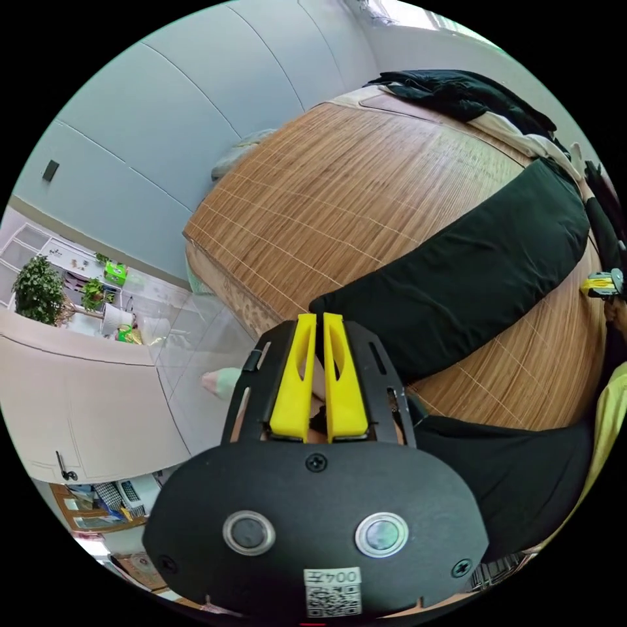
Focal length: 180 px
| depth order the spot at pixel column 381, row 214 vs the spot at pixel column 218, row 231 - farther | The spot at pixel column 218, row 231. |
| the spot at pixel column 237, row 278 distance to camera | 40.2 centimeters. |
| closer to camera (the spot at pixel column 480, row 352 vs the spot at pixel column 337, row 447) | The spot at pixel column 337, row 447. |
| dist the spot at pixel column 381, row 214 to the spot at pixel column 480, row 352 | 32.2 centimeters. |
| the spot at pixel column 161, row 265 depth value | 101.2 centimeters. |
